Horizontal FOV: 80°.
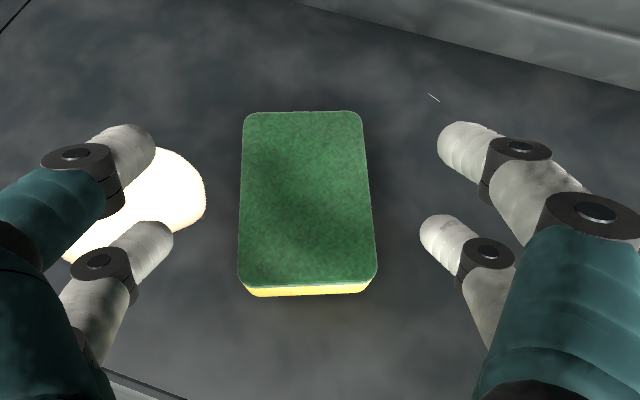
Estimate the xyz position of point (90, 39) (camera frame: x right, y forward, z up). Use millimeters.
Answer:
(-161, 266, 113)

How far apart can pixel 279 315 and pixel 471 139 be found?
0.130m

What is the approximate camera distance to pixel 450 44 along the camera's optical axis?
0.274m

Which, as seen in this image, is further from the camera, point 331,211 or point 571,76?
point 571,76

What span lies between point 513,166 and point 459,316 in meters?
0.124

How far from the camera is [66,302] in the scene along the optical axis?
104 mm

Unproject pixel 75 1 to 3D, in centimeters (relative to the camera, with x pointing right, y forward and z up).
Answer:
(-18.1, 28.1, 14.7)

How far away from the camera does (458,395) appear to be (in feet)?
0.600

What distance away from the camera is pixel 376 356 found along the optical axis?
18.9 centimetres

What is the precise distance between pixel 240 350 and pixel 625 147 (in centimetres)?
26.4

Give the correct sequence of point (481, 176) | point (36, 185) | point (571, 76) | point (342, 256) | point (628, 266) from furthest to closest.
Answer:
point (571, 76)
point (342, 256)
point (481, 176)
point (36, 185)
point (628, 266)

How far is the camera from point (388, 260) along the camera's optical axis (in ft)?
0.685

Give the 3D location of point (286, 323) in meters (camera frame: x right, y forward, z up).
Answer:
(-0.017, 0.194, -0.063)

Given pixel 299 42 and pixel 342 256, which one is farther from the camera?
pixel 299 42

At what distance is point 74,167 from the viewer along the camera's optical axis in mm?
92

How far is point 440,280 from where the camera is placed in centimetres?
20.5

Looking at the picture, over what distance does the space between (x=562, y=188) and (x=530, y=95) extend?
20.6cm

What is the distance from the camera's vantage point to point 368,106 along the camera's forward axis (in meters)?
0.250

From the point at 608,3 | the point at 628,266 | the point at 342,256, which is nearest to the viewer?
the point at 628,266

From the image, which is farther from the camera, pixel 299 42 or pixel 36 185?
pixel 299 42

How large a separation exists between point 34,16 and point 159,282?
226 mm

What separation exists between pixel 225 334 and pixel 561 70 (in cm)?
28.0

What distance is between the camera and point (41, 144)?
0.232m
